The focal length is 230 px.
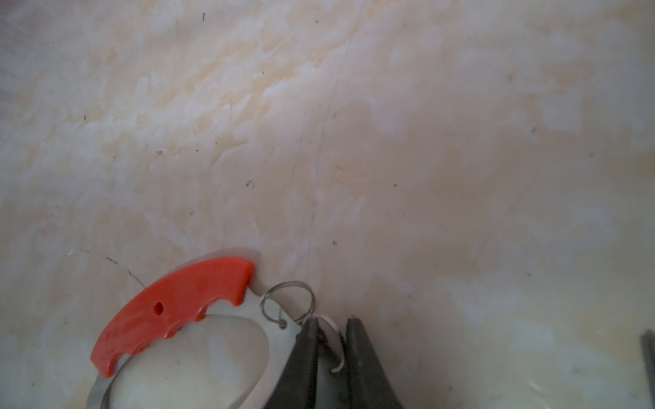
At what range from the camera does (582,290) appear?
78 millimetres

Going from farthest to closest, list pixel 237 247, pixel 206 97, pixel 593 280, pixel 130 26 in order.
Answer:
1. pixel 130 26
2. pixel 206 97
3. pixel 237 247
4. pixel 593 280

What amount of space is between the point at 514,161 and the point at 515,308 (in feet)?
0.170

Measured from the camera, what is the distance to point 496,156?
9.2cm

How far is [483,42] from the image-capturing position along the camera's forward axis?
3.98 inches

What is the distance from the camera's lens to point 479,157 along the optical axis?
94 millimetres

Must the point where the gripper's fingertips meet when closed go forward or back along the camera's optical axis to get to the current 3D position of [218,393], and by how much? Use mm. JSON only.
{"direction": "forward", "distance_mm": 19}

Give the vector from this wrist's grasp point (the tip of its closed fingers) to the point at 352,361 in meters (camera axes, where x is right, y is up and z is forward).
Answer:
(0.007, 0.003, -0.020)

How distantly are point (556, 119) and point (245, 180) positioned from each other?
0.141m

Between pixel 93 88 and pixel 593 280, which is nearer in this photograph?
pixel 593 280

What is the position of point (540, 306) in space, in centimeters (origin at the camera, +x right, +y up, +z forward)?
(7.3, -3.4, 8.1)

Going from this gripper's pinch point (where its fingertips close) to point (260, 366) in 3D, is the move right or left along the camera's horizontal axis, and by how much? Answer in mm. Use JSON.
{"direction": "left", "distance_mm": 34}

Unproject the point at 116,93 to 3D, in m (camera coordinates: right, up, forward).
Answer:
(-0.169, 0.080, 0.180)

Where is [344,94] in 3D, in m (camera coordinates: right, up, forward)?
(0.006, 0.052, 0.118)

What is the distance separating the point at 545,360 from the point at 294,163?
0.403 feet

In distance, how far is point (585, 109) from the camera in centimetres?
8.6

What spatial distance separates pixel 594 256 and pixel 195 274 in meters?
0.168

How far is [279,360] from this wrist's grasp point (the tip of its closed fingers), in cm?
3.2

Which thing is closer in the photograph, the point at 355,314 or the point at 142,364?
the point at 355,314

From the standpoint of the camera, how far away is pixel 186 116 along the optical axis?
15.2 cm

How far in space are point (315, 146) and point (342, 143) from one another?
14mm

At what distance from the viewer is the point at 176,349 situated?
0.125 meters

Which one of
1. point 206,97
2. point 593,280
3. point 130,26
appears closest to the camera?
point 593,280

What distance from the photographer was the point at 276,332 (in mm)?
109

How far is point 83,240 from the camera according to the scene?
6.45 inches

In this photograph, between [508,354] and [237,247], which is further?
[237,247]

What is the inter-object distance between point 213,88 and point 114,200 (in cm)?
10.2
